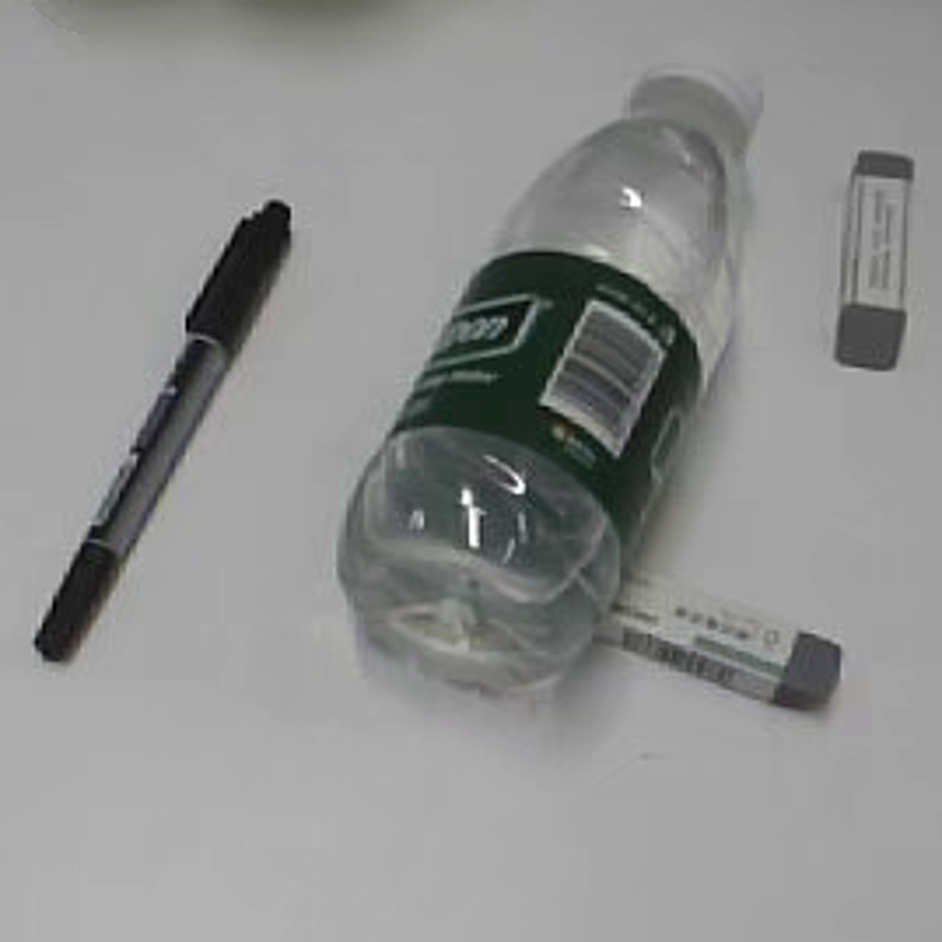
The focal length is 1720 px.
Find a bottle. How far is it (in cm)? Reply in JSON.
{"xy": [513, 478], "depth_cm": 34.5}
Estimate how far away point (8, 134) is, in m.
0.462
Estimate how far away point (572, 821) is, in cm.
36.7
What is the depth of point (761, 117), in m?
0.431
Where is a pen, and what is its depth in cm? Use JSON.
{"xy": [239, 281], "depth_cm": 42.7}
